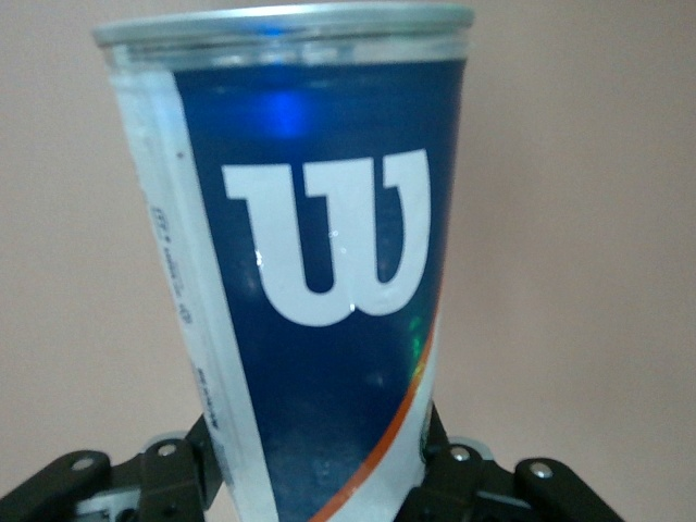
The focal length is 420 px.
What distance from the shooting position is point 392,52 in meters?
0.066

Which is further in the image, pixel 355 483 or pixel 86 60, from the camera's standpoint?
pixel 86 60

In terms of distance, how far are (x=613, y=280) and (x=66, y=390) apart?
39.0 centimetres

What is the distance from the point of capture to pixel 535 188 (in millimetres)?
308

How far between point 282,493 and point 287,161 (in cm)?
8.3

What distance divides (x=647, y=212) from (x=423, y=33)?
33.0 centimetres

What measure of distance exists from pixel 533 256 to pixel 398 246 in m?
0.258

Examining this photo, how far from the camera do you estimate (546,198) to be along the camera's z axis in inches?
12.17

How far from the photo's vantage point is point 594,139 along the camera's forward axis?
31.4cm

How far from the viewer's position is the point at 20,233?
26.5 cm

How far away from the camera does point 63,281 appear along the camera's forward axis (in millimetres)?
268

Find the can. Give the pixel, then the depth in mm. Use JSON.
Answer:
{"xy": [315, 283], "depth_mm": 79}

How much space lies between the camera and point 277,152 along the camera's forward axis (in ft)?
0.226

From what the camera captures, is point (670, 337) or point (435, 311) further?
point (670, 337)

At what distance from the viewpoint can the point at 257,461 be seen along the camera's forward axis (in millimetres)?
102

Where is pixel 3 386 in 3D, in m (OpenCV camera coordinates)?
(-0.220, 0.076, 0.264)

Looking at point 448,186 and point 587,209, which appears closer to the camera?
point 448,186

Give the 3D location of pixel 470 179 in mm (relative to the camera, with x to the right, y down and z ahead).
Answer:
(85, -62, 302)
